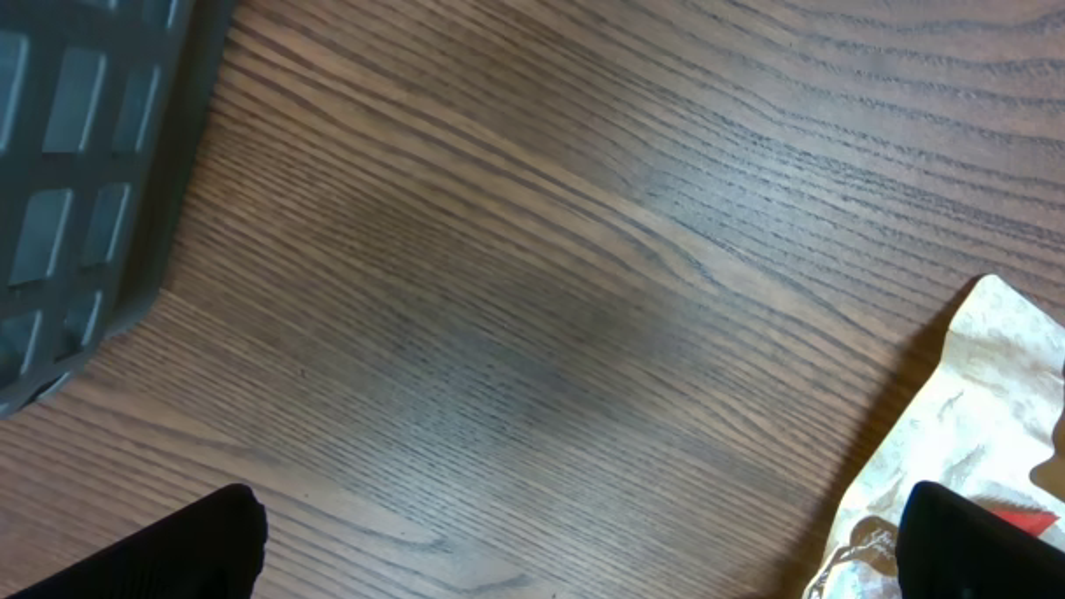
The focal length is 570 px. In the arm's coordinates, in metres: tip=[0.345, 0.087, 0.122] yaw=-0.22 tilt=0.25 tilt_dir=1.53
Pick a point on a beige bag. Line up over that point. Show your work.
Beige bag: pixel (1006, 431)
Where the gripper would land: (577, 336)
Gap right in the picture ~ 0.146 m
Gap up in the picture ~ -0.024 m
Picture right, in the arm's axes = (cos(yaw), sin(yaw)) = (cos(-0.22), sin(-0.22)) = (0.976, -0.218)
Picture up, in the arm's axes = (-sin(yaw), cos(yaw)) = (0.218, 0.976)
Move = gap right * picture right + gap up * picture up = 0.146 * (0.976, -0.218) + (-0.024) * (0.218, 0.976) = (0.137, -0.055) m
New position = tip + move = (0.345, 0.087) + (0.137, -0.055) = (0.482, 0.032) m
Length of the move = sqrt(0.137**2 + (-0.055)**2) = 0.148 m
Lined up before moving (within 0.02 m)? 0.148 >= 0.02, so no
